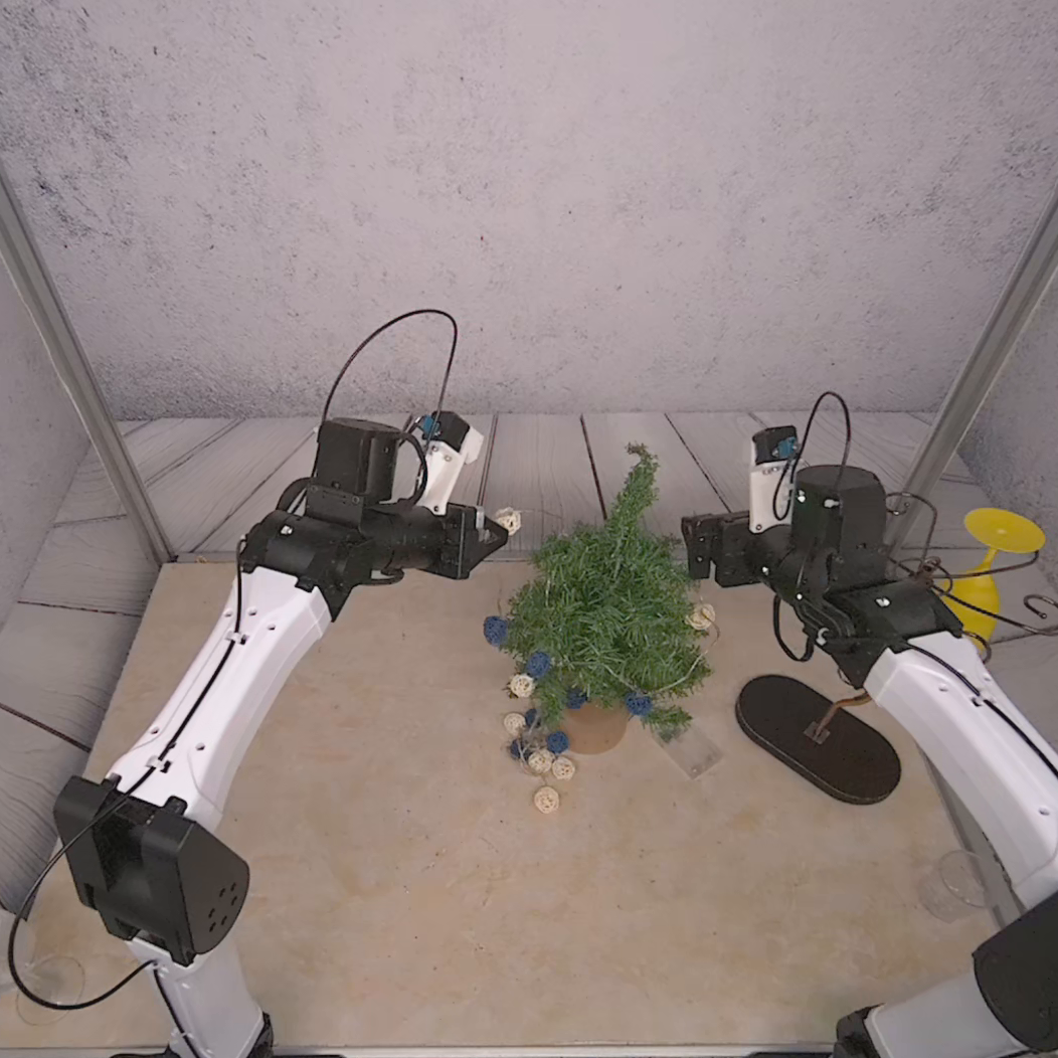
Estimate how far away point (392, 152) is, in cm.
83.1
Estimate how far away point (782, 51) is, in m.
0.76
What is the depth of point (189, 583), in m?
1.22
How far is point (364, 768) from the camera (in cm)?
99.7
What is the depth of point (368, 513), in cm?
64.5
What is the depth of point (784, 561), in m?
0.65
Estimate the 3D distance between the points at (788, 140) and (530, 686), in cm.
66.3
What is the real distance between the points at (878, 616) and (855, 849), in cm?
49.2
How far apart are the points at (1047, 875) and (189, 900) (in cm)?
50.4
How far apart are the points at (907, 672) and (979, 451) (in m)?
0.70
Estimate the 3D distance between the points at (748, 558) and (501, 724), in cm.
43.3
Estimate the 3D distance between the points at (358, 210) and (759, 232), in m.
0.47
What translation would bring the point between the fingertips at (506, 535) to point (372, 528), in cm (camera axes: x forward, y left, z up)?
-13.0, 11.6, -0.7
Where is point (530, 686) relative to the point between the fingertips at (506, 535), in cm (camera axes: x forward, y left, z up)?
12.3, -3.2, -16.5
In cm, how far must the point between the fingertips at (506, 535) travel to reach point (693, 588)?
20.8
